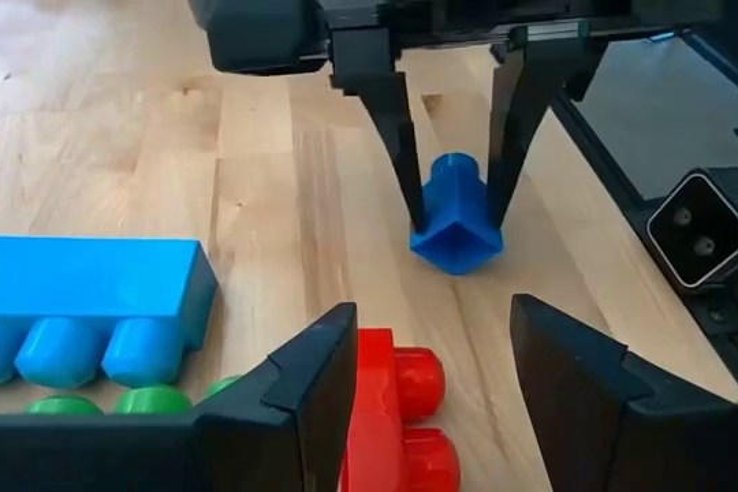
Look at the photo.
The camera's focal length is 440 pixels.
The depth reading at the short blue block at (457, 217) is 0.198 metres.
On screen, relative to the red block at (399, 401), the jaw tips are higher.
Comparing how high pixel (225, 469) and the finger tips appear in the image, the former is lower.
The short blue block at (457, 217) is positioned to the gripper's right.
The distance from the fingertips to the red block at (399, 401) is 0.059 metres.
